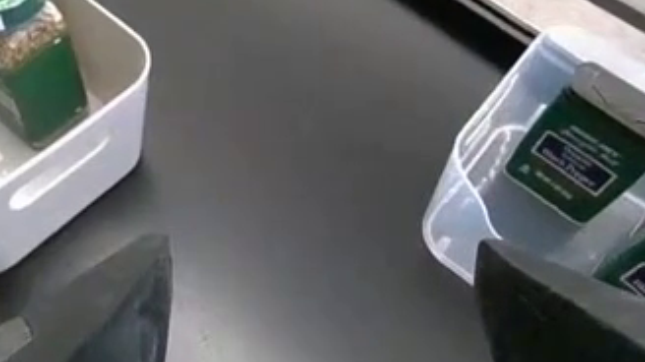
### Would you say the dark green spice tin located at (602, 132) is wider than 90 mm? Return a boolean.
False

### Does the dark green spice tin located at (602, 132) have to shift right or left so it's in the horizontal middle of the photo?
left

